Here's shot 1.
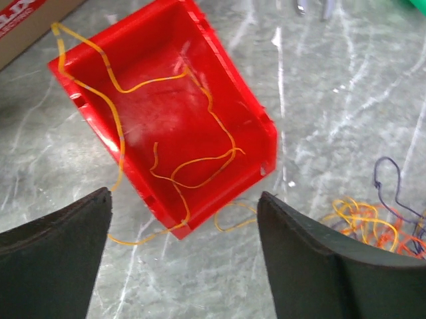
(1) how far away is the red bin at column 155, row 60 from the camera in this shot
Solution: Approximately 28 centimetres.
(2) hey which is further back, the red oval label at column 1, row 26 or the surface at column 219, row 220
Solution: The surface at column 219, row 220.
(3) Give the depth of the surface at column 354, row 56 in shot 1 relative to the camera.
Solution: Approximately 35 centimetres.
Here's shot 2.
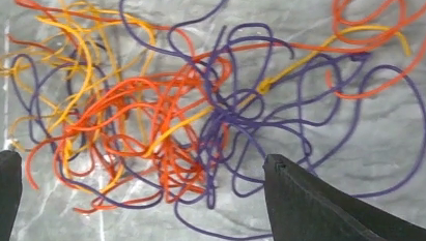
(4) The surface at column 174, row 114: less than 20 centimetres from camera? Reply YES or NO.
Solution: NO.
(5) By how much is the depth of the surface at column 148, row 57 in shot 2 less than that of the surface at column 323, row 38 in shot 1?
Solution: 7 centimetres.
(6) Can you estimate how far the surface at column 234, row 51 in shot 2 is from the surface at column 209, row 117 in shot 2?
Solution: Approximately 4 centimetres.
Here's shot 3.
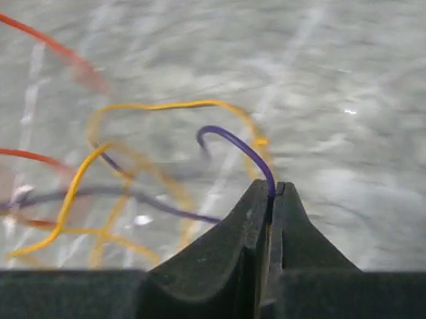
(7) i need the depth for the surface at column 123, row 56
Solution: Approximately 25 centimetres.
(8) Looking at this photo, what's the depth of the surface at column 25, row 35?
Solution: Approximately 28 centimetres.
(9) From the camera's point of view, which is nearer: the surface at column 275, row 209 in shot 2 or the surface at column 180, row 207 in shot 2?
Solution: The surface at column 275, row 209 in shot 2.
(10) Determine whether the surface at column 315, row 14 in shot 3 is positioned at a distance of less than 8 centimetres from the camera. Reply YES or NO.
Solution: NO.
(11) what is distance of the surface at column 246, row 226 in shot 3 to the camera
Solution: Approximately 10 centimetres.
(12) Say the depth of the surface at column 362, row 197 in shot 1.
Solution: Approximately 36 centimetres.
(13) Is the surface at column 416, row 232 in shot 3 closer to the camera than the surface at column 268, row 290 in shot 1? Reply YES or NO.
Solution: YES.
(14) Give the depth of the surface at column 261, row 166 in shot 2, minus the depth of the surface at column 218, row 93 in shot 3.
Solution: 4 centimetres.
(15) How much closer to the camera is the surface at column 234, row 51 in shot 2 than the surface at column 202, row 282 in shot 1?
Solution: 5 centimetres.
